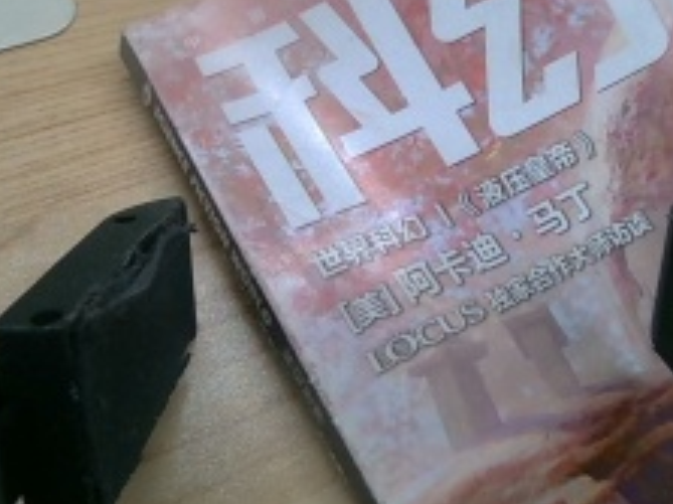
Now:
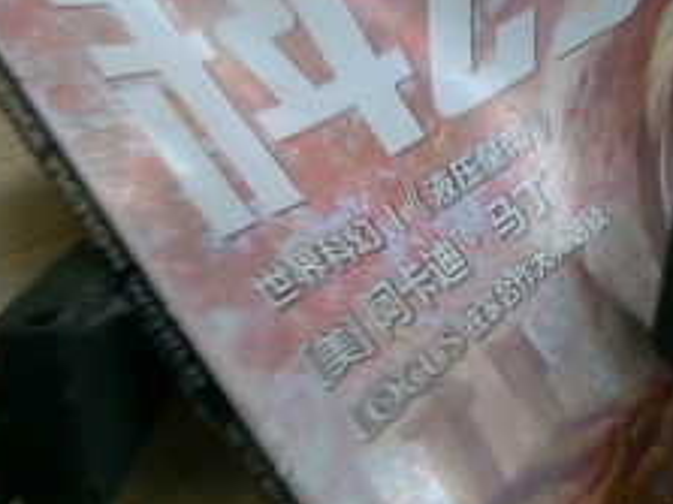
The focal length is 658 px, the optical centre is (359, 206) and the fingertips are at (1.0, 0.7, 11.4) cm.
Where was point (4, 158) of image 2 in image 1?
[121, 188]
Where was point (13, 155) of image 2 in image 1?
[128, 185]
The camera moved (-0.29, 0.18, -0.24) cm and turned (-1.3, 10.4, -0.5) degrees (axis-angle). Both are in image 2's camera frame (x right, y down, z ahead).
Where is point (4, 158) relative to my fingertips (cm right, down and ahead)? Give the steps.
Match in image 1: (121, 188)
Lens distortion: small
Without the rotation = (121, 188) rotated by (1.3, -10.4, 0.5) degrees = (-25, 168)
Shift in x = -25 - 4 = -29 px
Pixels from centre = -25 - 359 = -384 px
Depth = (focal length * move right - pixels from centre * move ahead) / shift = (658 * (-0.29) - (-384) * (-0.24)) / (-29) = (-190.82 - 92.16) / (-29) = -282.98 / (-29) = 9.8 cm
Right of the camera = (x - centre x) * depth / focal length = (4 - 359) * 9.8 / 658 = -5.3 cm
Down from the camera = (y - centre y) * depth / focal length = (158 - 206) * 9.8 / 658 = -0.7 cm
From the fingertips = (right, down, depth) - fingertips = (-5.3, -0.7, 9.8) - (1.0, 0.7, 11.4) = (-6.3, -1.4, -1.6) cm
Between the fingers? no
